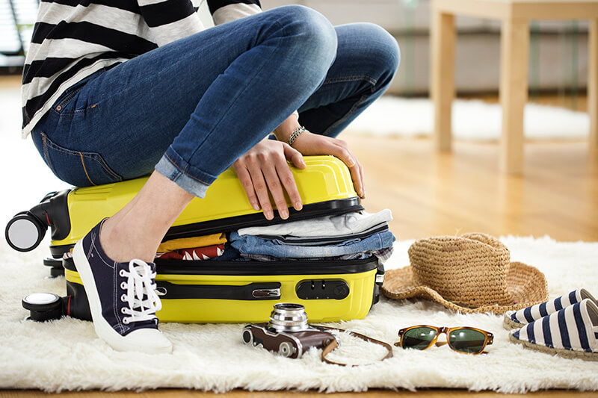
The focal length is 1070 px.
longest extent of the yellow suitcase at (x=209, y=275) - 57cm
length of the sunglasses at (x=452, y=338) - 13cm
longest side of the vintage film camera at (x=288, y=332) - 13cm
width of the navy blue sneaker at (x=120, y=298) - 10cm
